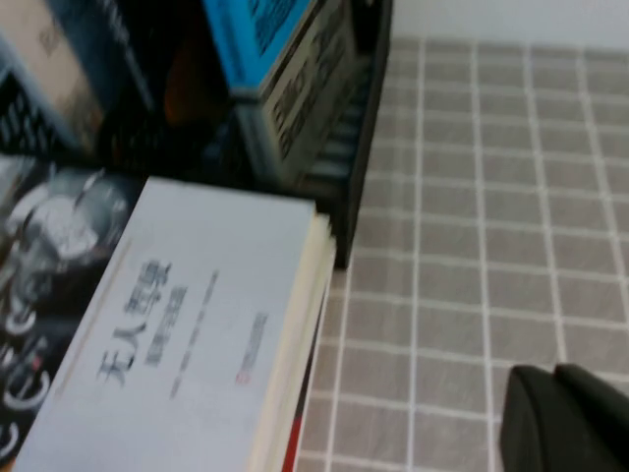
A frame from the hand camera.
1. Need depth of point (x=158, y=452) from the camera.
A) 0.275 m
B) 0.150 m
A) 0.275 m
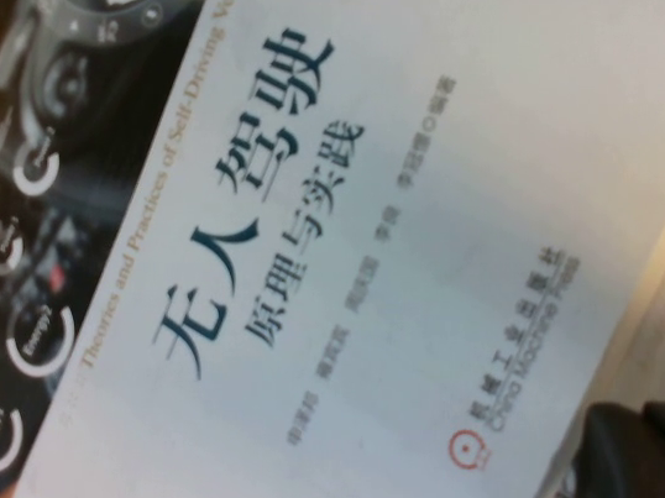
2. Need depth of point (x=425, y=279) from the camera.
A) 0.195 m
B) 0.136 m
B) 0.136 m
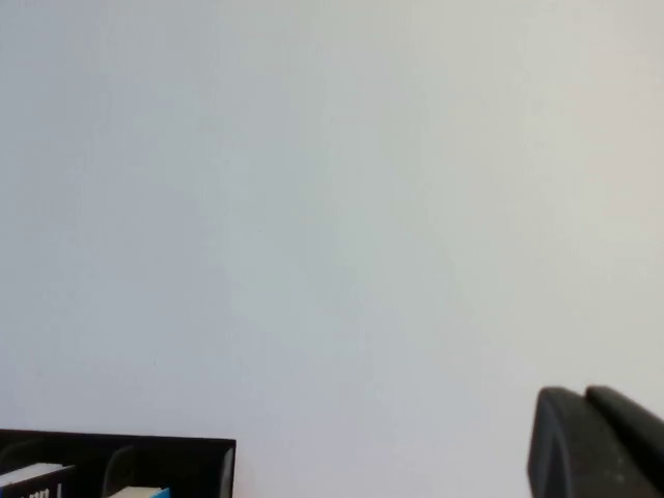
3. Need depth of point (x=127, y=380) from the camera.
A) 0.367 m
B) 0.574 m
B) 0.574 m
